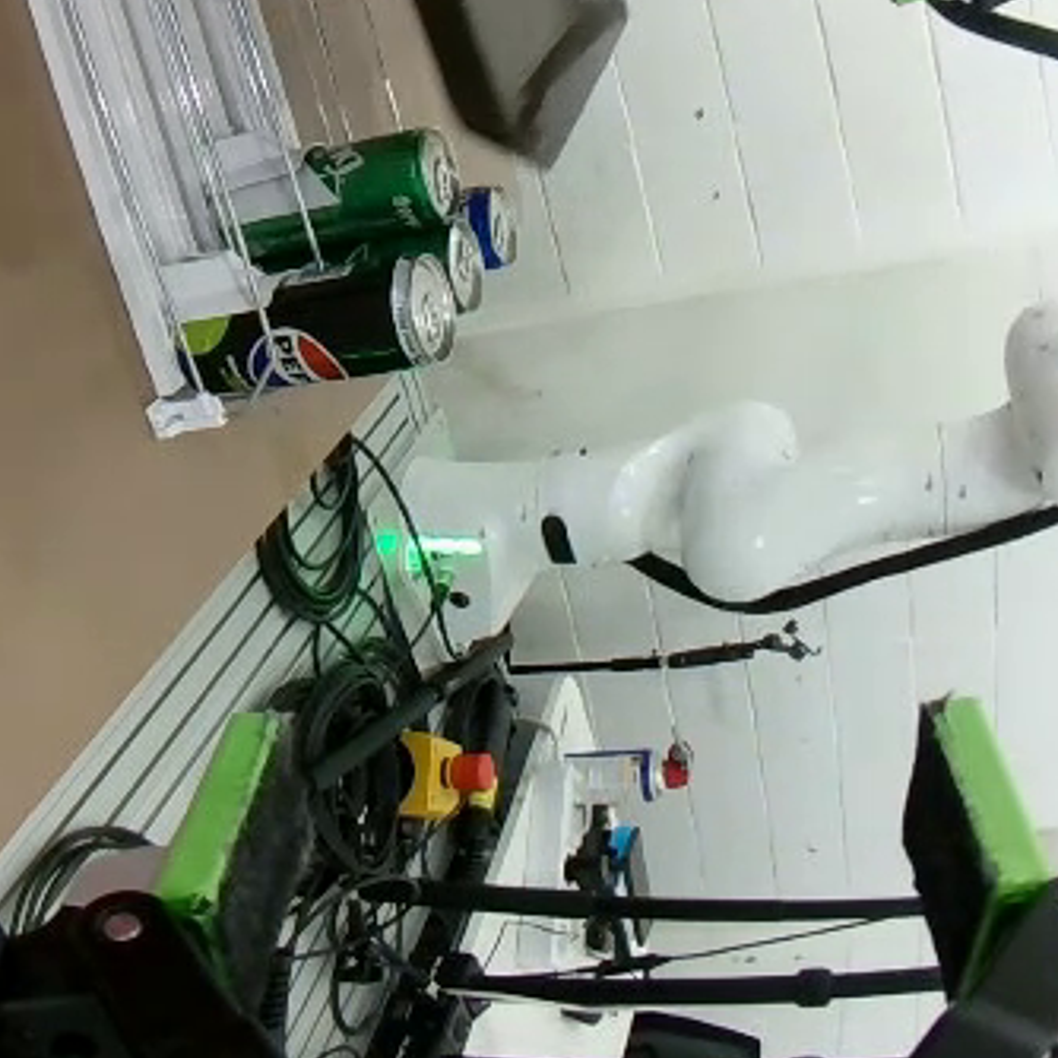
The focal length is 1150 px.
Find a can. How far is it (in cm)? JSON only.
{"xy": [381, 318], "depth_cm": 52.6}
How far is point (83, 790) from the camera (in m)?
0.681
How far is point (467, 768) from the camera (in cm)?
104.6
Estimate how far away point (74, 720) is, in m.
0.483
